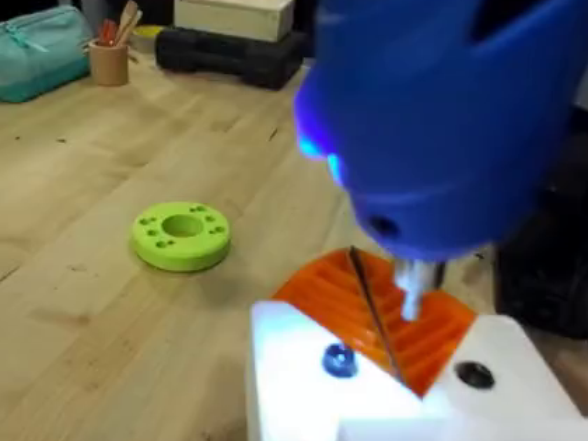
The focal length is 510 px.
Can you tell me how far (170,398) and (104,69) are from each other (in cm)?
59.5

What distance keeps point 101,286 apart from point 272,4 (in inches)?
25.10

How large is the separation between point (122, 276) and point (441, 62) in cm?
37.7

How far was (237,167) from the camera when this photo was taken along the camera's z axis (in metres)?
0.604

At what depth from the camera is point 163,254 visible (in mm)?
416

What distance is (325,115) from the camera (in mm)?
94

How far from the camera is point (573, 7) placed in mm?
76

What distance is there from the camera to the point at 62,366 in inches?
12.83

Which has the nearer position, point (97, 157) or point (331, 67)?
point (331, 67)

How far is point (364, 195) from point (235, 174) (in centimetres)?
49.4

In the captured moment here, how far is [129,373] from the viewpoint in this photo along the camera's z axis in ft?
1.087

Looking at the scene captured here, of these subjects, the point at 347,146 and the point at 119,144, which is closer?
the point at 347,146

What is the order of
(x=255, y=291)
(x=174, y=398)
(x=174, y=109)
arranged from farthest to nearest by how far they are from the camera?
(x=174, y=109) → (x=255, y=291) → (x=174, y=398)

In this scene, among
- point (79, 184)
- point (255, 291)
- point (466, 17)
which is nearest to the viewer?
point (466, 17)

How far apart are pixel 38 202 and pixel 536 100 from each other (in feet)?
1.621

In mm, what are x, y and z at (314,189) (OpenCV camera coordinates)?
(22, -34, 581)

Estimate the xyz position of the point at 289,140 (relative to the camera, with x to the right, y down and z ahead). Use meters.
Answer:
(-0.008, -0.105, 0.683)

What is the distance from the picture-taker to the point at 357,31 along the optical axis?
3.25 inches

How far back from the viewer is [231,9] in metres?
0.859

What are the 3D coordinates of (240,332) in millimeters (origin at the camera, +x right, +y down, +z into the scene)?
(-40, 84, 379)

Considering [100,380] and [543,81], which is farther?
[100,380]

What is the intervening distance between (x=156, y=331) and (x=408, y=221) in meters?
0.305

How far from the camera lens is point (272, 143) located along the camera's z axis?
2.192 feet
